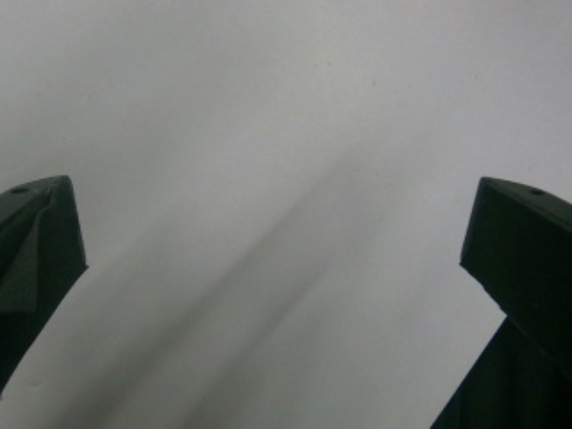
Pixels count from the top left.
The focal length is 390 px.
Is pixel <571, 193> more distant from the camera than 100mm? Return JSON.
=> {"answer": true}
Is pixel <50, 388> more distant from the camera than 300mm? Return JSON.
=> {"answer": false}
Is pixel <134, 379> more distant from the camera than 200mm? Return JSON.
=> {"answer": false}
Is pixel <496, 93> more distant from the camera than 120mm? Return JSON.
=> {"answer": true}
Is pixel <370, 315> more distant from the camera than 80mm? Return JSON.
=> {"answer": true}
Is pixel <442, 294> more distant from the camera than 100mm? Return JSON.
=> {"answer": true}
